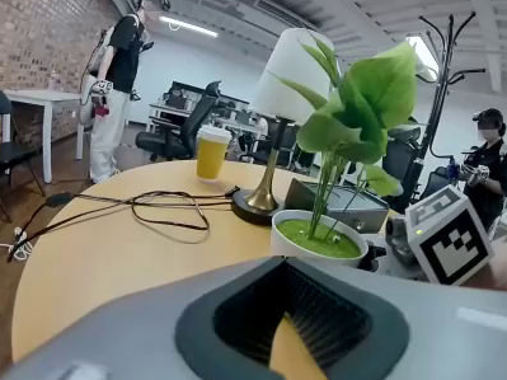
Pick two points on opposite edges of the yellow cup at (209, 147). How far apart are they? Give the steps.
Real size ≈ 14.0 cm
Opposite edges: (200, 178), (216, 128)
Size in pixels = √((216 - 200)² + (178 - 128)²) = 52 px
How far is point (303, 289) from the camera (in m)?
0.083
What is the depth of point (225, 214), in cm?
37.6
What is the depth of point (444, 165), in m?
2.819
